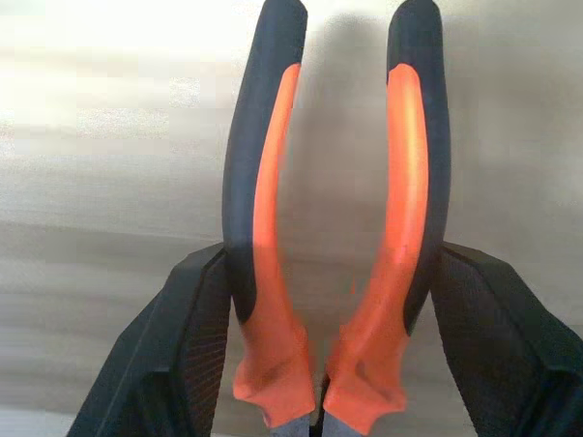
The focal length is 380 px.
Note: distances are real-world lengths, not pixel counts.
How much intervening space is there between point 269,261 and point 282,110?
0.032m

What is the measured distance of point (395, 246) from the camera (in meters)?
0.080

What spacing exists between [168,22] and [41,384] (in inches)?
5.01

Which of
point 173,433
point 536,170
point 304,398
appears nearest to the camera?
point 173,433

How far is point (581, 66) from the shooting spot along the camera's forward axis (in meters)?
0.110

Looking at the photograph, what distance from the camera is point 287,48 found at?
0.081 m

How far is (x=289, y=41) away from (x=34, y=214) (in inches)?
3.87

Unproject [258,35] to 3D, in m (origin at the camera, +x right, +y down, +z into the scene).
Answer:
(-0.007, -0.040, 0.083)

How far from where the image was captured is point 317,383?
9.7 cm

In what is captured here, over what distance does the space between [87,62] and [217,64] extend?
0.041m

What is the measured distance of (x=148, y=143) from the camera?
11.8 centimetres

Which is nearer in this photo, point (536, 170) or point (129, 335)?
point (129, 335)

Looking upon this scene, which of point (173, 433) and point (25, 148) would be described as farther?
point (25, 148)

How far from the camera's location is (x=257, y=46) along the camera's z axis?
0.082 m

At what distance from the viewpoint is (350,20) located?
10.8 centimetres

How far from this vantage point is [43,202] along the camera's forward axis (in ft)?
0.394

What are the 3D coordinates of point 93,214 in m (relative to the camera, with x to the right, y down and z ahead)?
(-0.063, -0.001, 0.120)

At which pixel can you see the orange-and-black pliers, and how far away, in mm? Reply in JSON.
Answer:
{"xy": [403, 207], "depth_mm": 79}
